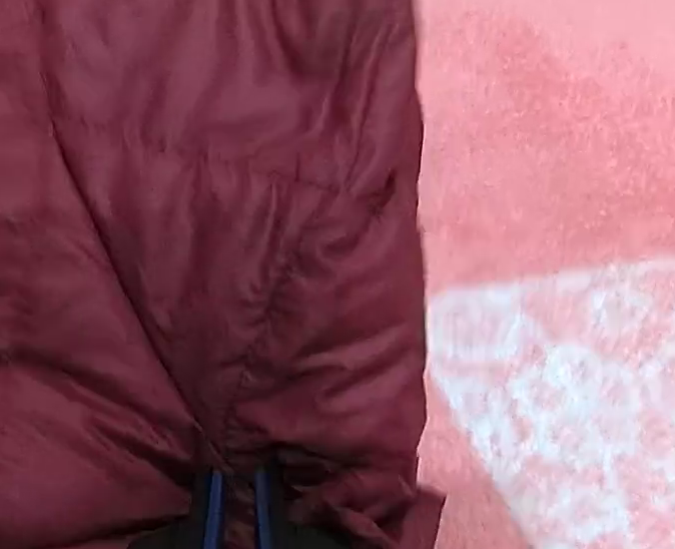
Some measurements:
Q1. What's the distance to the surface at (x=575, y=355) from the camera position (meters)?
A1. About 0.158m.

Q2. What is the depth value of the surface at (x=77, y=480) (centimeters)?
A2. It's roughly 10.8cm from the lens.

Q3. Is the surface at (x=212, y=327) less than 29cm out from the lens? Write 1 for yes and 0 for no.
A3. 1

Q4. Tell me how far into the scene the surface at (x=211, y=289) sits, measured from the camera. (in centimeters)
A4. 11.8cm, roughly.

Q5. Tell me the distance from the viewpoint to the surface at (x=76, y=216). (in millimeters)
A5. Somewhere near 119mm.

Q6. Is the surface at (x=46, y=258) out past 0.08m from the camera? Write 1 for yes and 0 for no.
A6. 1

